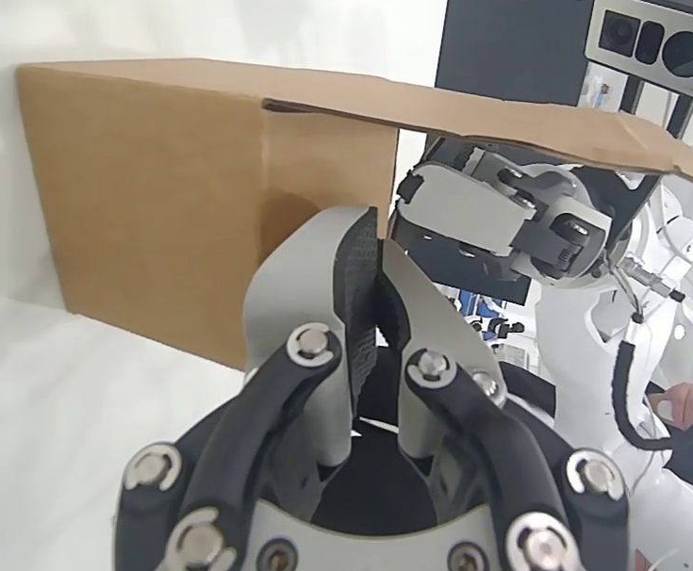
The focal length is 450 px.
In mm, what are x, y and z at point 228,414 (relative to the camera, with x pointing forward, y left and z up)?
(80, 20, -22)

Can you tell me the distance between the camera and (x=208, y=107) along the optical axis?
10.2 centimetres

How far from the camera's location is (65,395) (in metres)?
0.167

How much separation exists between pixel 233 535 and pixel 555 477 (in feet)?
0.168

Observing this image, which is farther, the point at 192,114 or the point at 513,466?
the point at 192,114

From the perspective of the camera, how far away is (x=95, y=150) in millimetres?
120

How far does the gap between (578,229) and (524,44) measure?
1.005m

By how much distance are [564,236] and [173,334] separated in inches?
5.67

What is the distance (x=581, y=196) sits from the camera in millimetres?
183

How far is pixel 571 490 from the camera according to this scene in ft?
0.233

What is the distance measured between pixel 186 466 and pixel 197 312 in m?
0.062

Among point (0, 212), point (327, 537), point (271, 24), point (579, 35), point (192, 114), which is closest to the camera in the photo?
point (327, 537)

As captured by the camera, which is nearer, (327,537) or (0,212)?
(327,537)

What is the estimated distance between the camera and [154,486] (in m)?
0.073

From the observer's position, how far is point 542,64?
958mm

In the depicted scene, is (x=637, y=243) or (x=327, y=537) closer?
(x=327, y=537)

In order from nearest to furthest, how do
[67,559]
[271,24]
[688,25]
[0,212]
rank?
[0,212]
[688,25]
[67,559]
[271,24]

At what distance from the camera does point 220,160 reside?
108 millimetres

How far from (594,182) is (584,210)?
6.8 cm

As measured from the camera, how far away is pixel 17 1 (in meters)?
0.116

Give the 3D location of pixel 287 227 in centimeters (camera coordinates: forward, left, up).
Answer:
(12.0, 1.6, 1.5)

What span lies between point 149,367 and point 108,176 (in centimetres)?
11.0

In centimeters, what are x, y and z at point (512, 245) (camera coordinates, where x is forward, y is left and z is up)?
(16.8, -6.3, 1.5)
